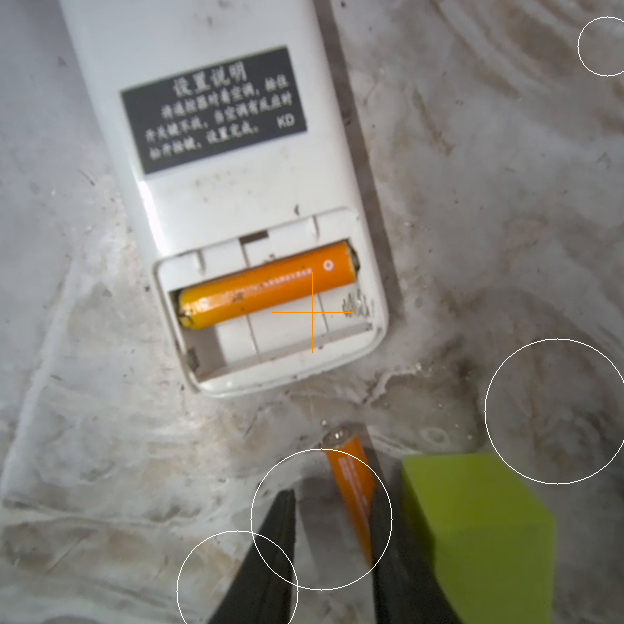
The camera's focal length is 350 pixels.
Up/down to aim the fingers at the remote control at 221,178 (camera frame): up
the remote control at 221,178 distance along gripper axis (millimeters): 20
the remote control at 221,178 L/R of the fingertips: left
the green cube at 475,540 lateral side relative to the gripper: right
